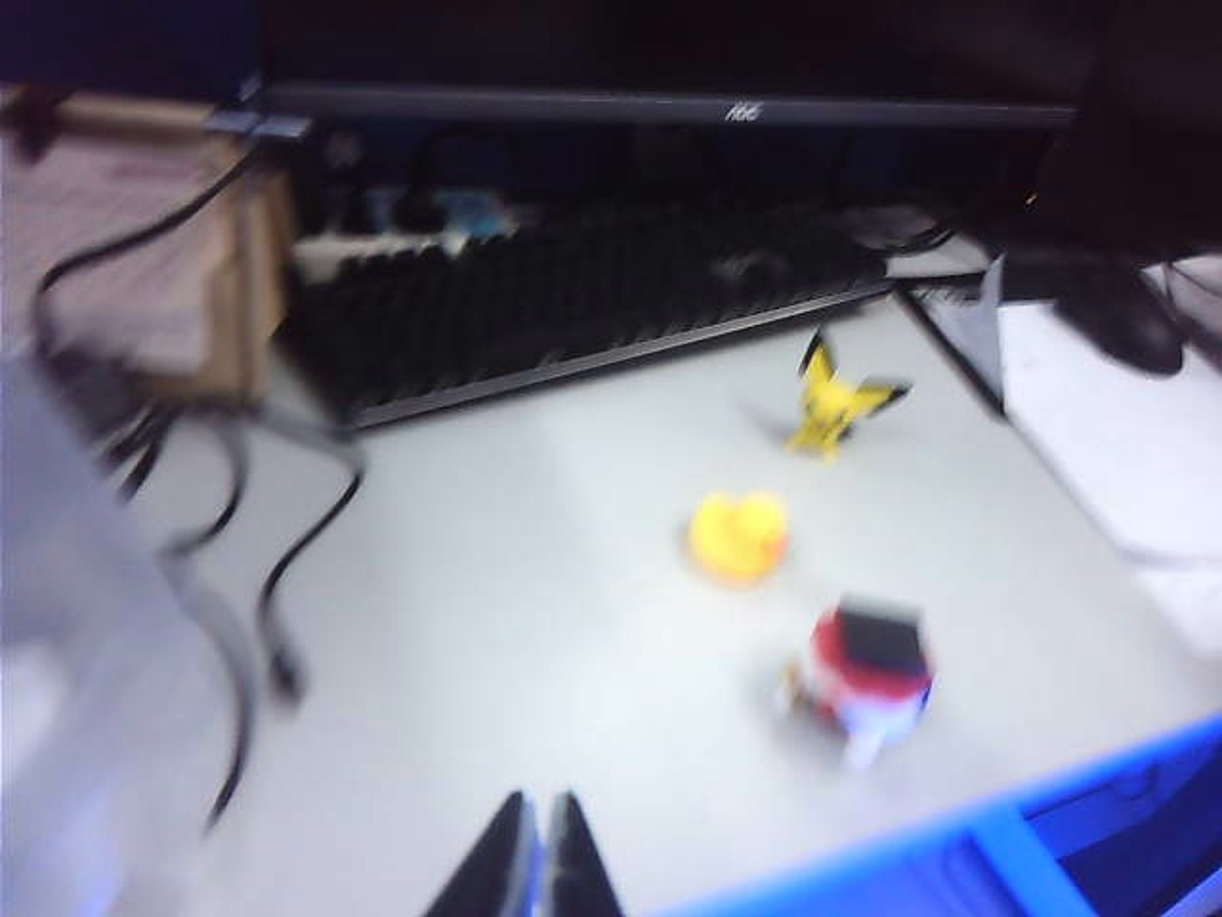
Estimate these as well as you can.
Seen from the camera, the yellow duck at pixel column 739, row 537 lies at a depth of 43.7 centimetres.
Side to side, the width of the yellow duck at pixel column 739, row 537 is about 5.4 centimetres.
